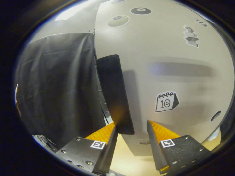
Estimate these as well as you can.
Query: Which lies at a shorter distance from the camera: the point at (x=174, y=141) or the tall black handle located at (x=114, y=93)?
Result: The point at (x=174, y=141) is closer.
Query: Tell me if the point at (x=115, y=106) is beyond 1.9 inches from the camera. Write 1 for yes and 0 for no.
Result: 1
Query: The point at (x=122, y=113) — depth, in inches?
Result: I'd say 4.7 inches.
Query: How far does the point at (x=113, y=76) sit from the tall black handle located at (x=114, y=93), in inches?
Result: approx 1.0 inches
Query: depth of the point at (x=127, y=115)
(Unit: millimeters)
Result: Close to 118 millimeters.
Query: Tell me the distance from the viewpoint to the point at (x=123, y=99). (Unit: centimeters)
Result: 11.2 centimeters or so.
